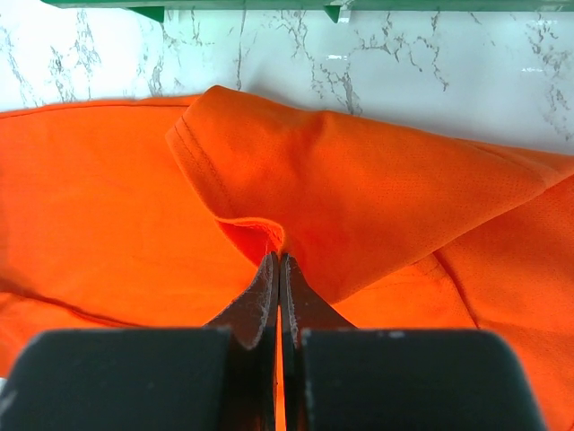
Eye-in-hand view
point (151, 291) farther than point (501, 38) by:
12.9 cm
distance from camera to point (13, 277):
38.7 cm
3D distance between point (333, 180) and point (501, 38):
10.8 cm
point (70, 119)–point (564, 321) distance:
37.7 cm
point (70, 119)/point (396, 127) farther from lens:
point (70, 119)
distance from camera to point (333, 180):
19.0 cm
